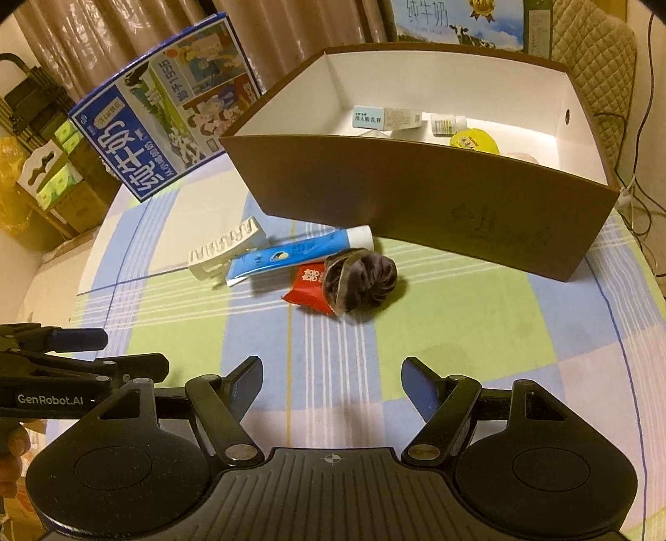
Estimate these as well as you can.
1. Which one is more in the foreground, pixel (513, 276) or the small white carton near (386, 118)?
pixel (513, 276)
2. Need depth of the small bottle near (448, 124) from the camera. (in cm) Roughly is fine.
35
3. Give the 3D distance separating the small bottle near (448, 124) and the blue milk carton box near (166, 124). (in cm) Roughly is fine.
42
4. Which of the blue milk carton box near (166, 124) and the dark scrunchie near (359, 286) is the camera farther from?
blue milk carton box
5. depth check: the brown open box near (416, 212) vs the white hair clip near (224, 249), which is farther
white hair clip
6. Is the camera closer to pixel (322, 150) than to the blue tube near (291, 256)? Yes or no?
Yes
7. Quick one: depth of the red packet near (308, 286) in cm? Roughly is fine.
27
